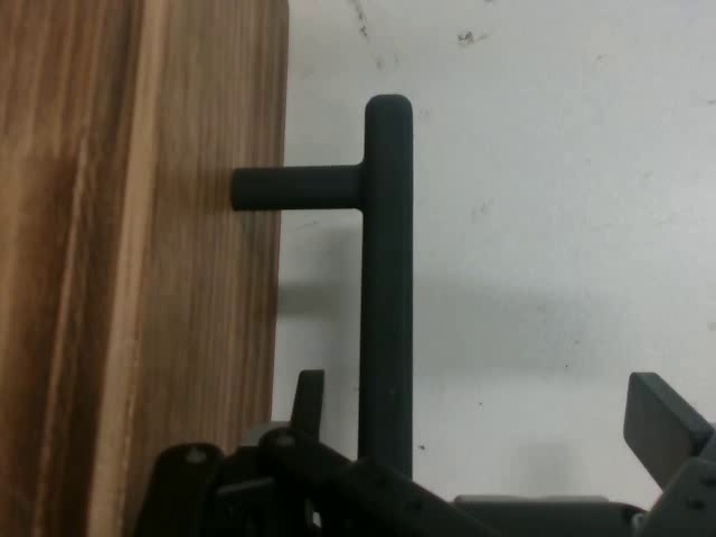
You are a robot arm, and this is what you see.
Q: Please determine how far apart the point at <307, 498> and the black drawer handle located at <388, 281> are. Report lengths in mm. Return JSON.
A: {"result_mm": 81}
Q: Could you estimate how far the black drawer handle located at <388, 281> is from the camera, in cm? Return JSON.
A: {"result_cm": 18.8}
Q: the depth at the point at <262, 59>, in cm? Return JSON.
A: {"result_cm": 24.8}
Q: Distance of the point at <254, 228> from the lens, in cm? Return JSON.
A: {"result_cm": 23.1}
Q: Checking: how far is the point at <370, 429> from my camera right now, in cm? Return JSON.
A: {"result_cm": 17.9}
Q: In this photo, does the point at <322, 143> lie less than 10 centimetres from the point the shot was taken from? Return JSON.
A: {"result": false}
